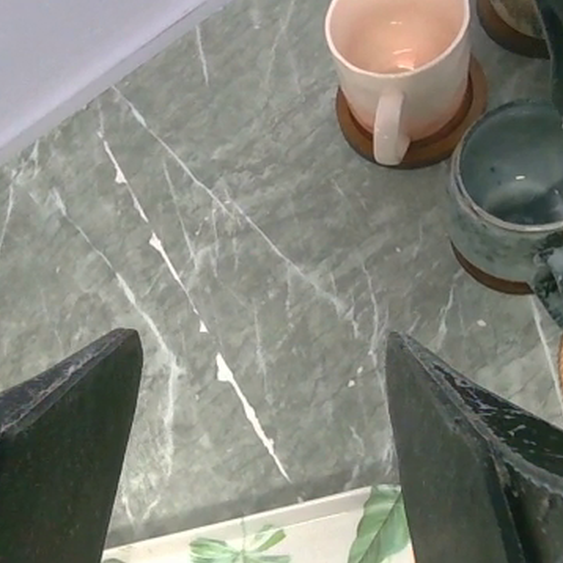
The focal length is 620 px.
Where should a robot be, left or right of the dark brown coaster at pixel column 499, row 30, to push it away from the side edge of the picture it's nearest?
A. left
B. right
B
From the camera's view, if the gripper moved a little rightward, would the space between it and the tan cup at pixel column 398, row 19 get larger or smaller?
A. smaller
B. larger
A
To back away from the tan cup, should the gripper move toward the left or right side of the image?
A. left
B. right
A
